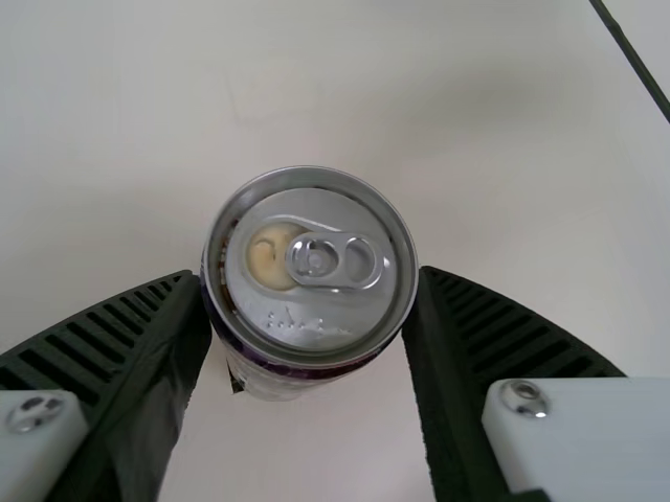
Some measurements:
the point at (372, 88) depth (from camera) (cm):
33.3
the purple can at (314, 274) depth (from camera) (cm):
10.5
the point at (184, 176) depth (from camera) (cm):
27.1
